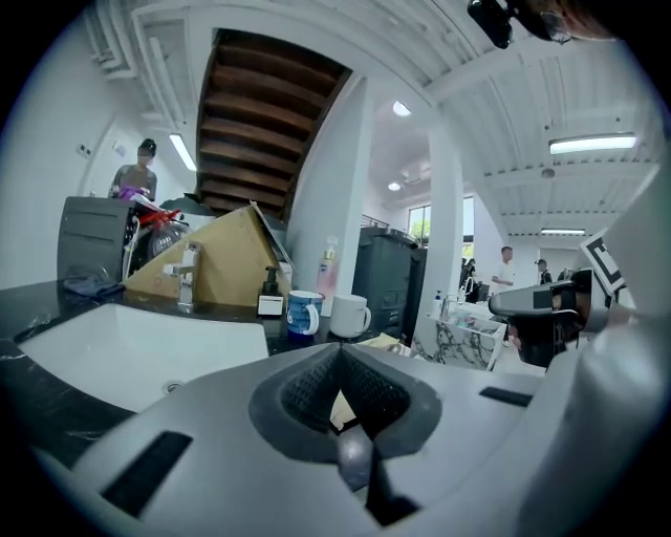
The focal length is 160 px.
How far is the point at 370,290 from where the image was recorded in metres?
1.035

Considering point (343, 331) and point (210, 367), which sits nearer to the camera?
point (210, 367)

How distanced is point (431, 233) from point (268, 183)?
1909mm

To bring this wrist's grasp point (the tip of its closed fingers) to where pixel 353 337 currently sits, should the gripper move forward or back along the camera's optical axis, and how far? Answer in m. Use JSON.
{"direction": "forward", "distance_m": 0.237}

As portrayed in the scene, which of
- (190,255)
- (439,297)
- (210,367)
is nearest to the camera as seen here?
(210,367)

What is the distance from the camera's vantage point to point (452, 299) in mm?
1079

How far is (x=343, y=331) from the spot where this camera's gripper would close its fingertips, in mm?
252

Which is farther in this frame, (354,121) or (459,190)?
(459,190)

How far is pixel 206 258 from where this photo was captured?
0.377 m

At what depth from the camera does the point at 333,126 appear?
1309mm

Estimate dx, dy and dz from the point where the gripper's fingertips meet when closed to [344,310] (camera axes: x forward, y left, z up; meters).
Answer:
(0.237, -0.007, -0.049)

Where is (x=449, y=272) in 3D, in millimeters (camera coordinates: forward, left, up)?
(1076, -861, -50)

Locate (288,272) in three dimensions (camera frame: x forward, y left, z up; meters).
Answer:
(1.111, 0.354, -0.047)

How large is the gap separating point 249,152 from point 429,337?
91.99 inches

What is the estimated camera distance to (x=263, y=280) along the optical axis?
1.500 feet

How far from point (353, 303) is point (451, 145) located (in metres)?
1.775

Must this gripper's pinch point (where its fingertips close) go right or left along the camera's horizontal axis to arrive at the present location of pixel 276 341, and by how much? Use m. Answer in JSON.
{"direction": "left", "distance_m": 0.131}

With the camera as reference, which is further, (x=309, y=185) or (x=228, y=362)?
(x=309, y=185)

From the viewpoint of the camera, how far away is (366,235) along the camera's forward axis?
1.060 m

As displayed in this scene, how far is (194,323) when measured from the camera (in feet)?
0.870

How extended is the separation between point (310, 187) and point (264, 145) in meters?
0.705

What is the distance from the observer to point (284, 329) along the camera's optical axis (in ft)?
1.127

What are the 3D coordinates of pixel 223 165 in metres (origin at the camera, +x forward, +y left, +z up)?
(1.454, 1.359, 1.201)

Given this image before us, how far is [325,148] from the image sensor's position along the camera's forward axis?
55.61 inches

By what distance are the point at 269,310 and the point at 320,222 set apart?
92.4 cm

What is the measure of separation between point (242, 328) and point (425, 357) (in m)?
0.932

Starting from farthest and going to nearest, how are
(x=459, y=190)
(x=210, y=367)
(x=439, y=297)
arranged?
(x=459, y=190) → (x=439, y=297) → (x=210, y=367)
